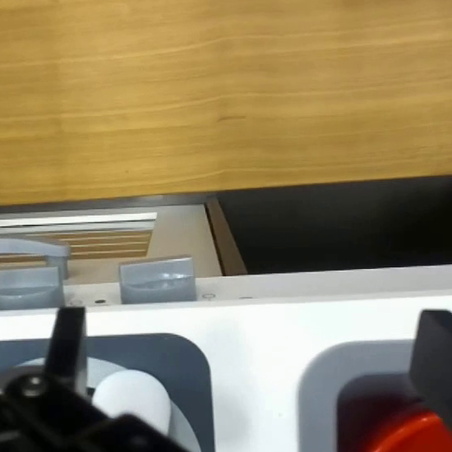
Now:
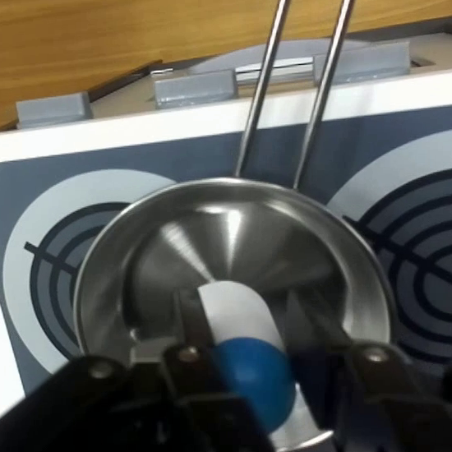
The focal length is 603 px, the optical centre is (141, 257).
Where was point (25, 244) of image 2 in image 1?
out of view
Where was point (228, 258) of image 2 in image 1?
out of view
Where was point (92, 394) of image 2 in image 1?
on the gripper
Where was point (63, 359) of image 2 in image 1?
out of view
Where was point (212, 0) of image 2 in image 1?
[22, 153]
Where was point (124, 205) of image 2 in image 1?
out of view
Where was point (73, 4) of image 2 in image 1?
out of view
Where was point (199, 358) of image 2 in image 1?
on the gripper
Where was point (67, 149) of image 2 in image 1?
out of view
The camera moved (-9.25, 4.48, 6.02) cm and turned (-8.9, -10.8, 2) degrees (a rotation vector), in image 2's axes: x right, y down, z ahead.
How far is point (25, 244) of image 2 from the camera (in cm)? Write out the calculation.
Match in image 1: out of view, so can't triangulate
Estimated depth ≈ 26.5 cm
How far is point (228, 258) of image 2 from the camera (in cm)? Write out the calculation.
Match in image 1: out of view, so can't triangulate
Estimated depth ≈ 22.0 cm
